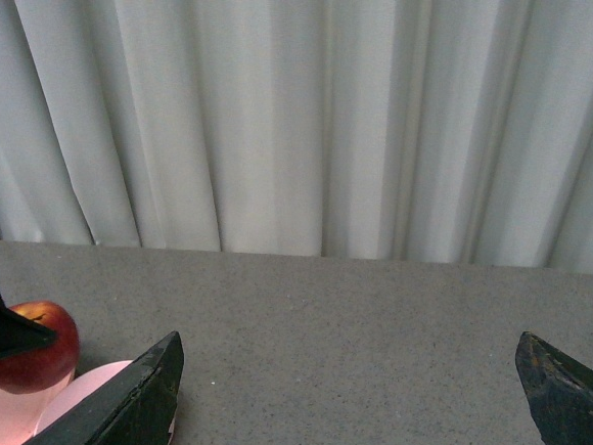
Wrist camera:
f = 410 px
- the apple at [37, 343] left or right of hand: left
- end effector approach offset of the apple at [37, 343]: 16.7 cm
- vertical error from the tool axis to the apple at [37, 343], wrist view: 15.7 cm down
